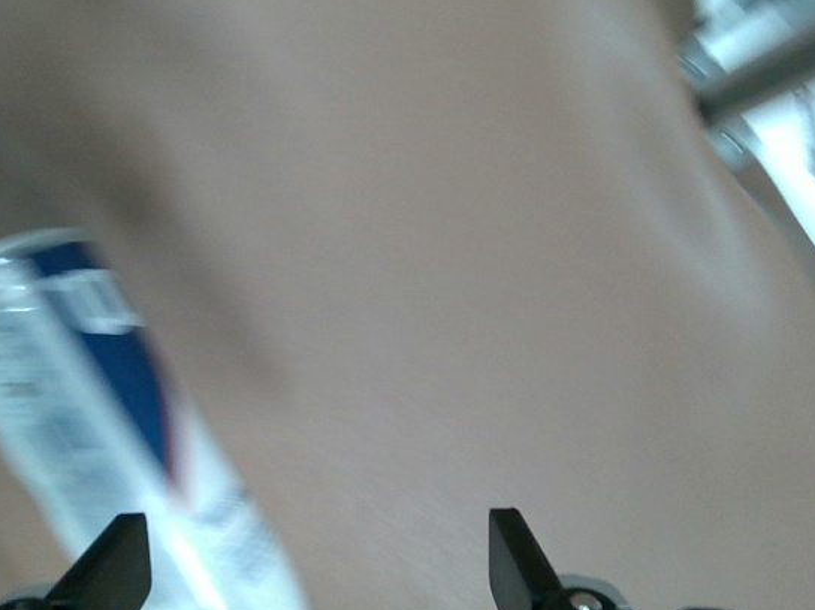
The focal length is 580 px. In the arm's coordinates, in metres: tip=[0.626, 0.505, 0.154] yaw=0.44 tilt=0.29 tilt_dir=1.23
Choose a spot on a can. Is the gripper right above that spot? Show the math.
Can: pixel (100, 441)
Spot straight below the gripper: (278, 444)
Offset right in the picture ~ -0.074 m
Offset up in the picture ~ 0.014 m
Picture right, in the arm's axes = (cos(yaw), sin(yaw)) = (cos(0.44), sin(0.44)) = (0.905, 0.426)
Picture up, in the arm's axes = (-sin(yaw), cos(yaw)) = (-0.426, 0.905)
Move = offset right * picture right + offset up * picture up = -0.074 * (0.905, 0.426) + 0.014 * (-0.426, 0.905) = (-0.073, -0.019) m
New position = tip + move = (0.626, 0.505) + (-0.073, -0.019) = (0.553, 0.486) m
Length of the move = sqrt((-0.073)**2 + (-0.019)**2) = 0.075 m
Lined up (within 0.02 m)? 0.075 >= 0.02, so no
